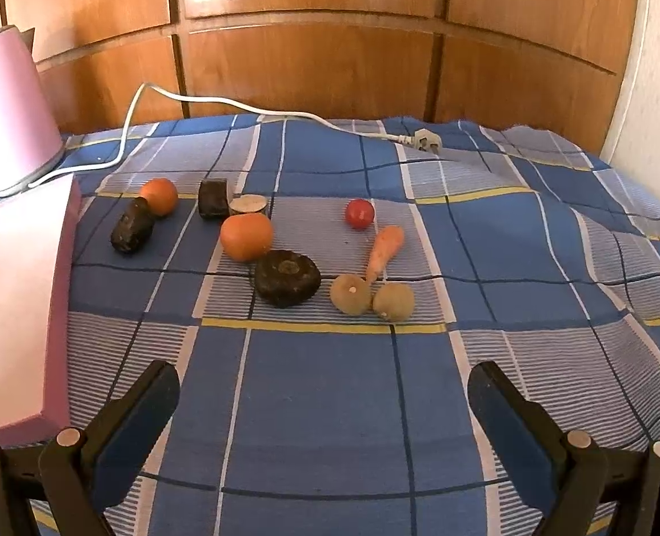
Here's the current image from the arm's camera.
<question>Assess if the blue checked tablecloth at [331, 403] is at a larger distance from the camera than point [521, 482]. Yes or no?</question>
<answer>Yes.</answer>
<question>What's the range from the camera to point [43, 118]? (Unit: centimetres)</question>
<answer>About 34.3 centimetres.</answer>
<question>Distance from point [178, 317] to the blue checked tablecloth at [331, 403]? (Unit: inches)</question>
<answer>Straight line: 4.7 inches.</answer>
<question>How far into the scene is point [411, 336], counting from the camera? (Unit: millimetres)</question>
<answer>I'd estimate 223 millimetres.</answer>
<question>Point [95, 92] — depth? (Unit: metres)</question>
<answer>0.447 metres.</answer>
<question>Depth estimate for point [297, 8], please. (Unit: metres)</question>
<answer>0.391 metres, roughly.</answer>
